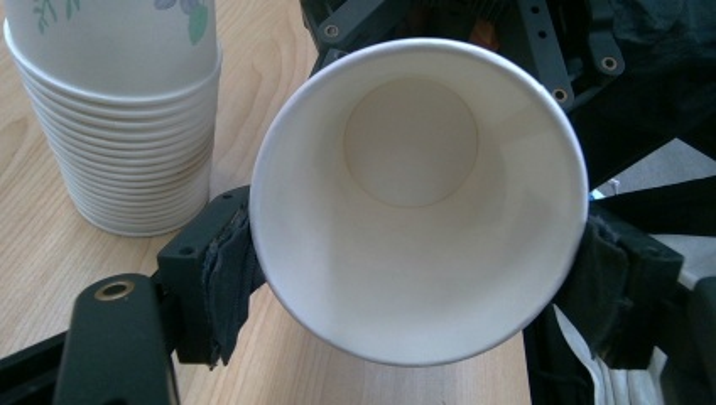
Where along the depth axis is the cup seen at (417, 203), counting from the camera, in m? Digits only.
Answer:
0.153
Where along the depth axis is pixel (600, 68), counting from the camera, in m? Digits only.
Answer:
0.132
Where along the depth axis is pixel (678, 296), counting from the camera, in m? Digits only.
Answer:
0.070
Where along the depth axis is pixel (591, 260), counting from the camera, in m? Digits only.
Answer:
0.077
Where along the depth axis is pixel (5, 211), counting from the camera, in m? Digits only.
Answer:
0.187
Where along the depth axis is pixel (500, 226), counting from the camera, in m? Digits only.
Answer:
0.102
